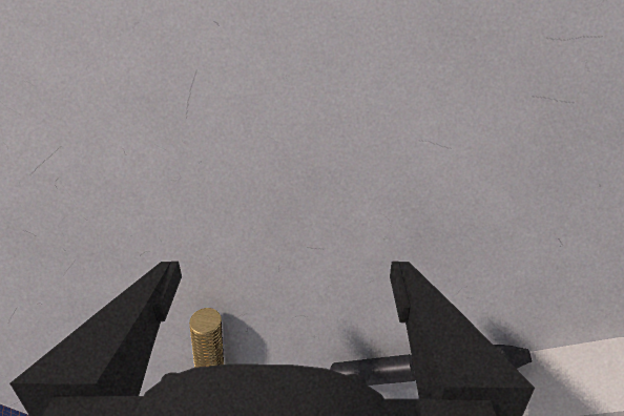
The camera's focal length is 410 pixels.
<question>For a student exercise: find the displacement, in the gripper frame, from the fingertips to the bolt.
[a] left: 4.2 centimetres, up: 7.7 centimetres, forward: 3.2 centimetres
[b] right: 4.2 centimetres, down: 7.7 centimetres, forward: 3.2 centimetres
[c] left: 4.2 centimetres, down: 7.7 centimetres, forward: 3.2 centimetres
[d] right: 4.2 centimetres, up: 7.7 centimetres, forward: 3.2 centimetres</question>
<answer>[c]</answer>
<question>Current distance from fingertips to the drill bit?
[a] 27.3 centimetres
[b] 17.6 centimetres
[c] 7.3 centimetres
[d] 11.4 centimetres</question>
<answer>[d]</answer>
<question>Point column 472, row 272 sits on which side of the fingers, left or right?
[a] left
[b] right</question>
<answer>[b]</answer>
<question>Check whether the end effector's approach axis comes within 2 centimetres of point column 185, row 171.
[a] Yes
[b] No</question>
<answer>[b]</answer>
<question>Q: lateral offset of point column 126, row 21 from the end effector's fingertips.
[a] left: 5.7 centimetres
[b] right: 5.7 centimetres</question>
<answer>[a]</answer>
